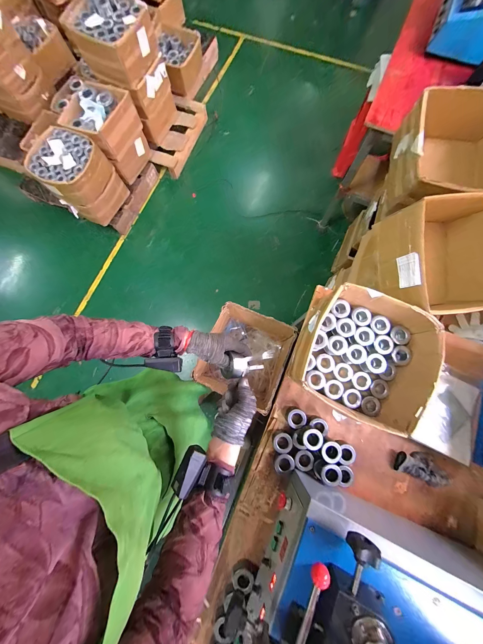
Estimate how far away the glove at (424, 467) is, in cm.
67.3
